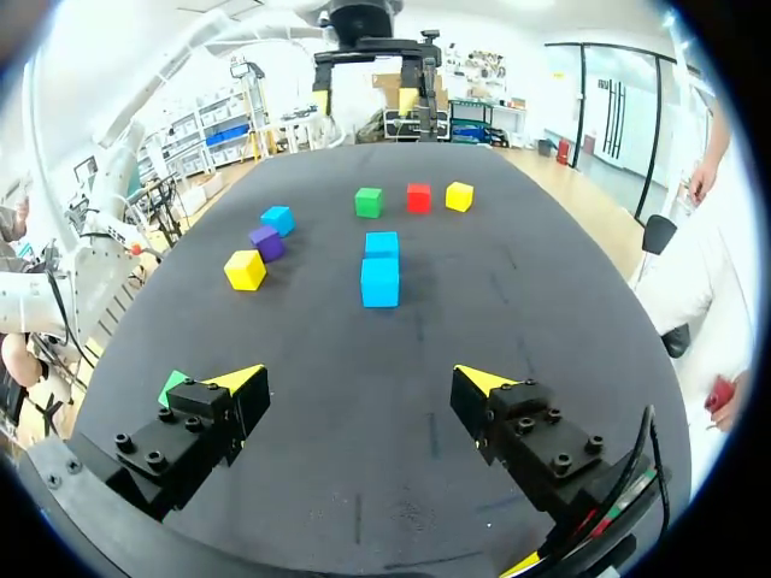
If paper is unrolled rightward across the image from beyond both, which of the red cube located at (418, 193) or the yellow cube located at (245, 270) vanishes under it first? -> the yellow cube
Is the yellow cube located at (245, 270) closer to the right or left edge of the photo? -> left
